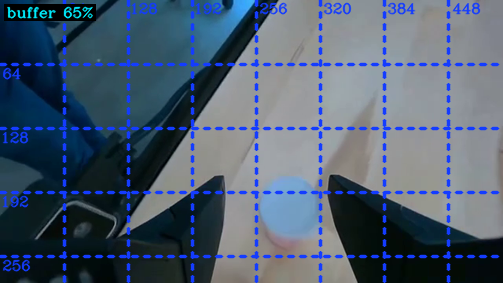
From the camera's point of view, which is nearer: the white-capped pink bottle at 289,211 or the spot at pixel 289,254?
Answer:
The white-capped pink bottle at 289,211
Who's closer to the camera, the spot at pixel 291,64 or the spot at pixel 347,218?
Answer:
The spot at pixel 347,218
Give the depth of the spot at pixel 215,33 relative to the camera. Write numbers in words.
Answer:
One hundred forty-three centimetres
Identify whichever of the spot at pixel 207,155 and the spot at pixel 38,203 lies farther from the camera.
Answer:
The spot at pixel 207,155
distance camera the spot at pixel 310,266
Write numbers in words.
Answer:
Fifteen centimetres
